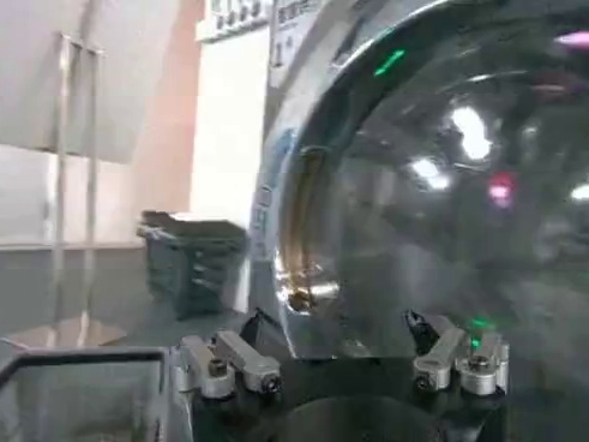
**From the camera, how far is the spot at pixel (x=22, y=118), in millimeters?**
Roughly 1300 mm from the viewpoint.

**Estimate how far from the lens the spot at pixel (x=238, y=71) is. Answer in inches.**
I'd estimate 78.9 in.

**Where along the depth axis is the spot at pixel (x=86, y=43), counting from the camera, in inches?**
The camera is 54.4 in from the spot at pixel (x=86, y=43).

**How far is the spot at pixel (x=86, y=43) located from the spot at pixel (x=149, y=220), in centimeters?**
Straight line: 76.0 cm.

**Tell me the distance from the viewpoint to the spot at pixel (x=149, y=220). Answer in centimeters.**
Somewhere near 183.8 cm.

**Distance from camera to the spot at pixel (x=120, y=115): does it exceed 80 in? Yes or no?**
no

